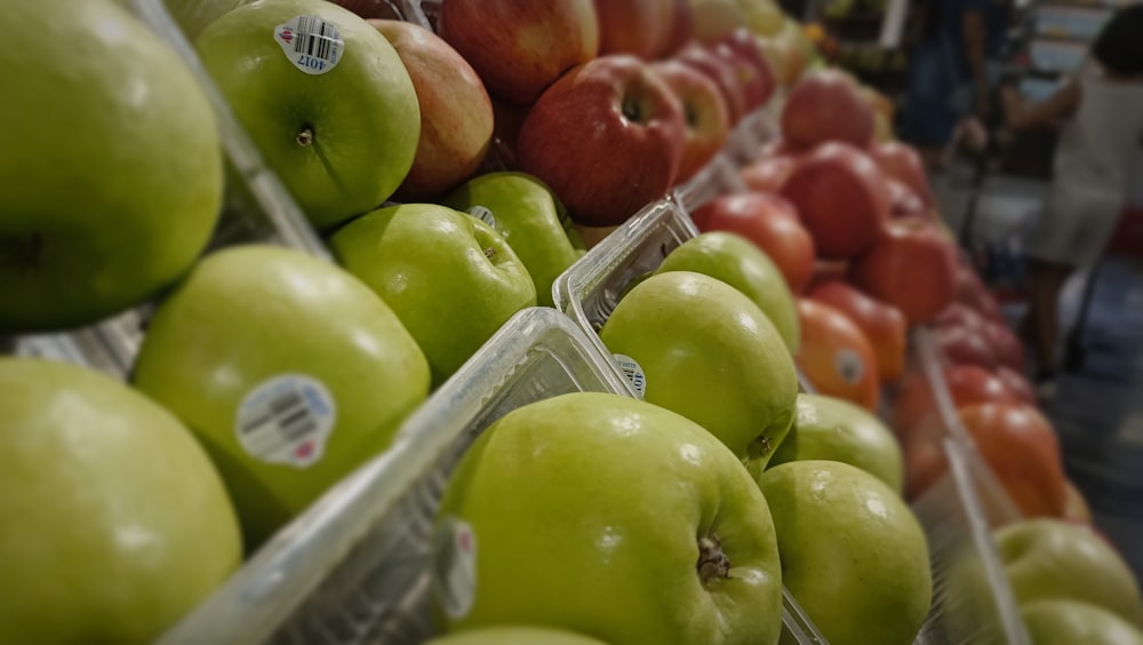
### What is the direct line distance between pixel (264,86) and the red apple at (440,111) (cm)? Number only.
9.2

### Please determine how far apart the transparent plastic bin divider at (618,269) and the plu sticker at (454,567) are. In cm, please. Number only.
21.2

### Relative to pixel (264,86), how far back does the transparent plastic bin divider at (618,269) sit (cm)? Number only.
12.3

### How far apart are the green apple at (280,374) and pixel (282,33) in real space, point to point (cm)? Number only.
13.4

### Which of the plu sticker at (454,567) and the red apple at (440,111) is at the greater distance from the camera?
red apple

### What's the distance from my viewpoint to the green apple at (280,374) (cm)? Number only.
24.5

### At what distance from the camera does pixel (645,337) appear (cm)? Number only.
38.0

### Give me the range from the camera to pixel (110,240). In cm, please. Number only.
23.6

